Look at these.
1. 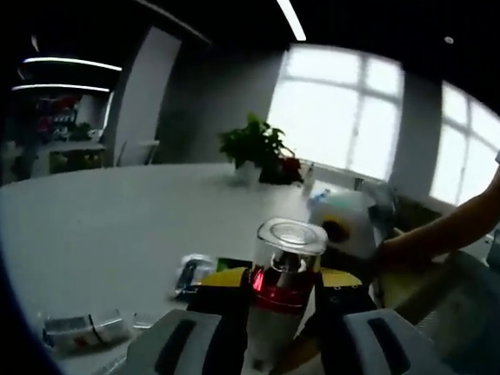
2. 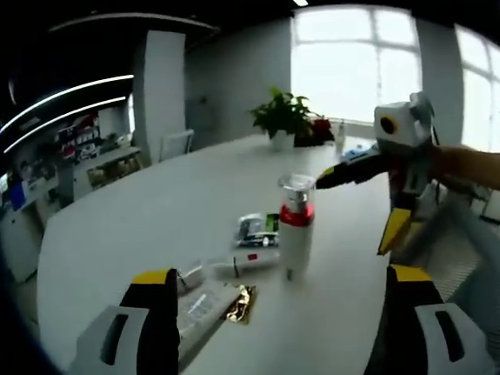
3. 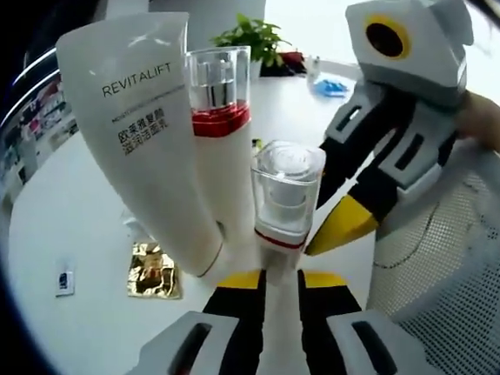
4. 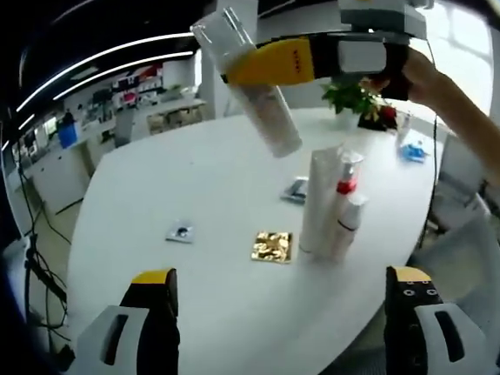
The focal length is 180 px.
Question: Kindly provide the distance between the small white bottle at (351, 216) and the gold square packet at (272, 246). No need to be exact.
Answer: 144 mm.

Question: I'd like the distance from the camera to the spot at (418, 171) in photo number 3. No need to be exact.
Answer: 64 mm.

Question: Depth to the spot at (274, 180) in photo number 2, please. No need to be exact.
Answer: 633 mm.

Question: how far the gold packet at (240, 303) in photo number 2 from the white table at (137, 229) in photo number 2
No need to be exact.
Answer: 347 mm.

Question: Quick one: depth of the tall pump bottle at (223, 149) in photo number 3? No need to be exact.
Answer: 99 mm.

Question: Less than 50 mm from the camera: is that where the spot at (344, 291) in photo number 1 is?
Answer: No.

